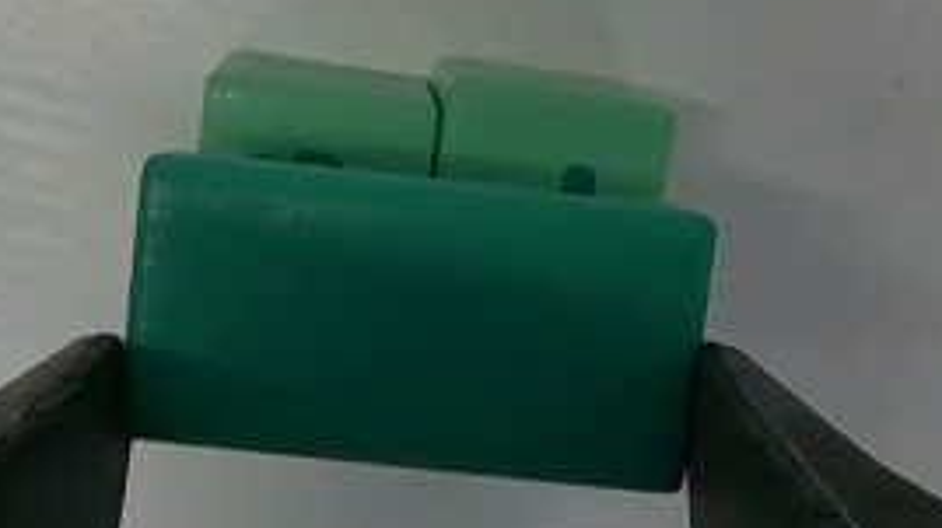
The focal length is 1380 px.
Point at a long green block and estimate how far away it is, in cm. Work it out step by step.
Position in the image: (323, 312)
Opposite edges: (130, 292), (694, 351)
Size in the image = sqrt((694 - 130)^2 + (351 - 292)^2) = 567 px
True size ≈ 5.9 cm
Depth = focal length * true size / size in the image = 1380 * 5.9 / 567 = 14.4 cm
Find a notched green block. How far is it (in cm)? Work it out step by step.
Position in the image: (274, 106)
Opposite edges: (203, 101), (440, 124)
Size in the image = sqrt((440 - 203)^2 + (124 - 101)^2) = 238 px
True size ≈ 2.9 cm
Depth = focal length * true size / size in the image = 1380 * 2.9 / 238 = 16.8 cm
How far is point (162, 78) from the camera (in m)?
0.198
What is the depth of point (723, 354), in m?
0.140
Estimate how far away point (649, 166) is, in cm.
17.6
